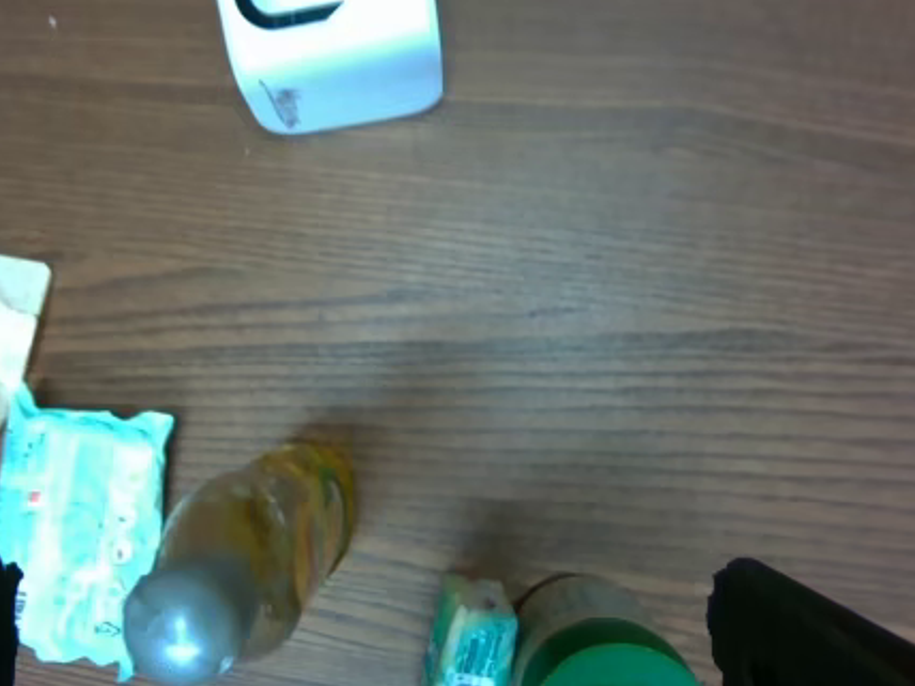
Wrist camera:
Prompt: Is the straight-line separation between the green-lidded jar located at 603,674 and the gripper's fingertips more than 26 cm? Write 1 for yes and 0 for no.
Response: 0

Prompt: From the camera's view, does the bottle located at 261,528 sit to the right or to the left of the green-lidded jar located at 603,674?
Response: Left

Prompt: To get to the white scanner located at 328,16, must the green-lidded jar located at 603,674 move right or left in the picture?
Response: Left

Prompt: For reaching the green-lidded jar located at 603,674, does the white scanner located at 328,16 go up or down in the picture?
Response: Down

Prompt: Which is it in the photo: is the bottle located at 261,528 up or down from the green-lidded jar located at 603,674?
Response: Up

